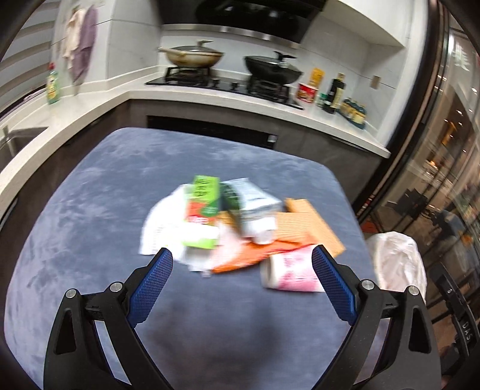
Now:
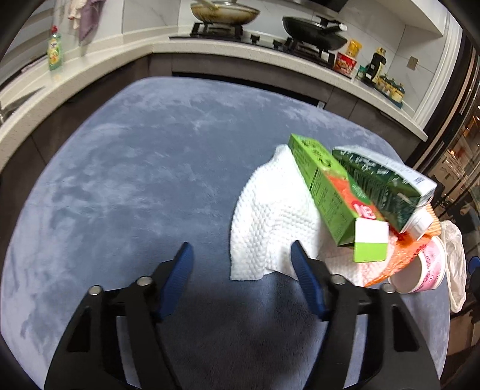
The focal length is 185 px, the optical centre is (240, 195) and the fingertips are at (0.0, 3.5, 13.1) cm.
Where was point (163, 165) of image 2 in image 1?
[121, 197]
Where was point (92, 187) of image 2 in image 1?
[83, 206]
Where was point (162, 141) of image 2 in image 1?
[122, 182]
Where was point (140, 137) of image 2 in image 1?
[111, 179]
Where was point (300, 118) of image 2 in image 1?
[224, 158]
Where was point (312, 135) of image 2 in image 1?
[224, 172]
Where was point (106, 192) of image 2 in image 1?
[91, 210]
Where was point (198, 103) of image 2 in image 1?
[150, 153]
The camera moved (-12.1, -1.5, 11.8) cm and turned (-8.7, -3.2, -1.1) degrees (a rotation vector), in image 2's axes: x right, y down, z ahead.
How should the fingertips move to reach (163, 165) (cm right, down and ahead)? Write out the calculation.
In image 1: (121, 197)
Lens distortion: too large to triangulate
Estimated depth: about 17.2 cm
Right of the camera: about -7.8 cm
Down from the camera: about -2.9 cm
From the fingertips = (right, down, depth) - fingertips = (-7.8, -2.9, 17.2) - (0.0, 3.5, 13.1) = (-7.8, -6.4, 4.1) cm
Between the fingers? no
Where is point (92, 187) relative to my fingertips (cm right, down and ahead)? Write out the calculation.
In image 1: (83, 206)
Lens distortion: too large to triangulate
Estimated depth: about 13.8 cm
Right of the camera: about -14.6 cm
Down from the camera: about -0.8 cm
From the fingertips = (right, down, depth) - fingertips = (-14.6, -0.8, 13.8) - (0.0, 3.5, 13.1) = (-14.6, -4.3, 0.7) cm
Between the fingers? no
